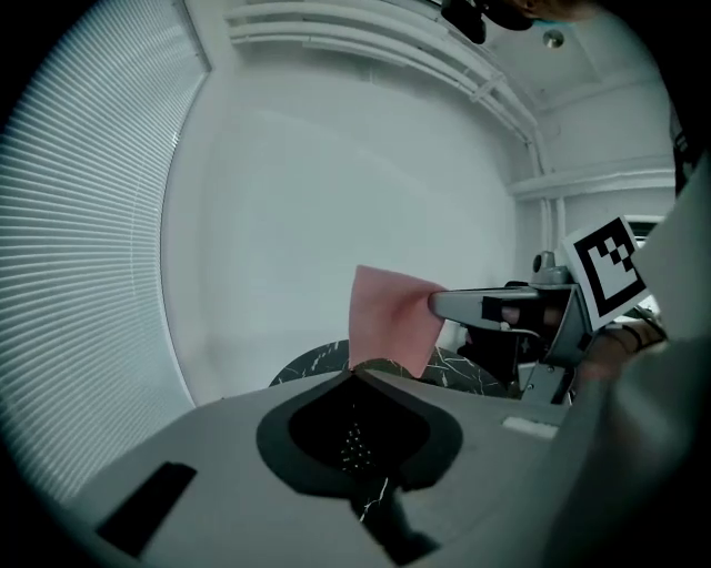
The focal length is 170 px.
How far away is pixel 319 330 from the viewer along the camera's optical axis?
1.07 m

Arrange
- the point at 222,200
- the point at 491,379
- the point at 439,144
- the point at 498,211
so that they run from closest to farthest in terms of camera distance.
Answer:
the point at 491,379 < the point at 222,200 < the point at 439,144 < the point at 498,211

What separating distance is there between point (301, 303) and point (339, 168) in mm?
905

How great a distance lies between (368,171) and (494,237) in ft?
4.42

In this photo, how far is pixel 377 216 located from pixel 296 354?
1.06m

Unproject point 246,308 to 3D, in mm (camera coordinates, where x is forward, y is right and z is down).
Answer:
(946, -680, 151)

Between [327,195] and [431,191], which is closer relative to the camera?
[327,195]

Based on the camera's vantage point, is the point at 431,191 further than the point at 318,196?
Yes

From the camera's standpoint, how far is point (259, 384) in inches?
39.75

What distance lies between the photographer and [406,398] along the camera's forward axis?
66mm

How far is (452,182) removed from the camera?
3.746 feet

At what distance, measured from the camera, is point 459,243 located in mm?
1227

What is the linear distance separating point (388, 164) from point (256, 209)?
3.025 ft

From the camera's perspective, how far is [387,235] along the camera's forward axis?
1.08m

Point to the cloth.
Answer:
[388, 316]

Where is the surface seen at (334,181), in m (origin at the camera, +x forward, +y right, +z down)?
(0.960, -0.122, -0.657)

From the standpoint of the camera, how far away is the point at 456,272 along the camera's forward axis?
1.25 metres

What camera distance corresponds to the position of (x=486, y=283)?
4.450 feet
